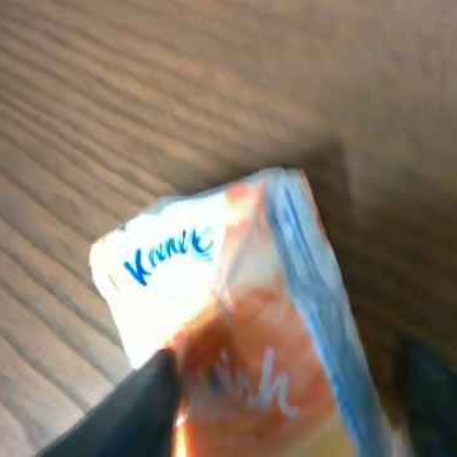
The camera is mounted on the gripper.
From the jaws, how far left or right is the packet near [217, 292]? In cm, please. Roughly is fine.
Answer:
Left 1 cm.
